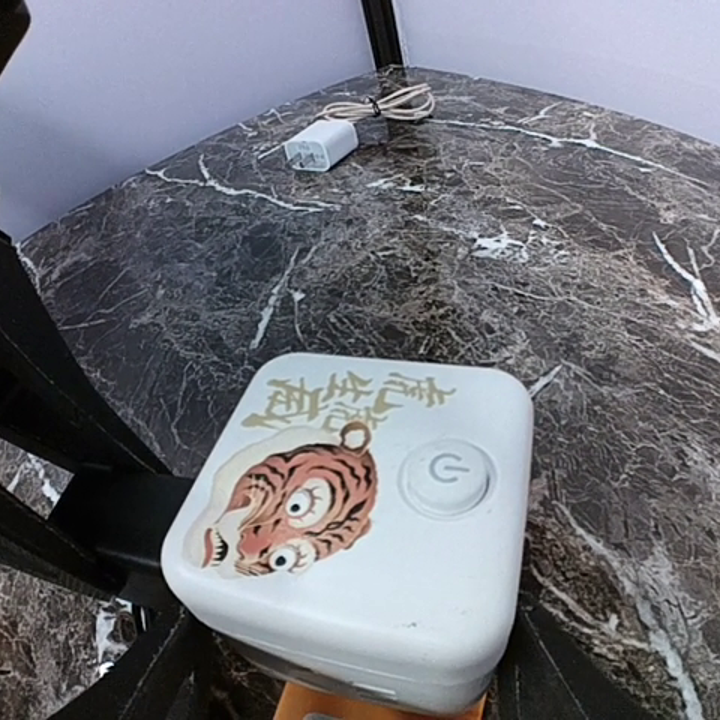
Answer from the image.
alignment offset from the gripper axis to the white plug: left: 2 cm and up: 8 cm
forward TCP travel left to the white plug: 34 cm
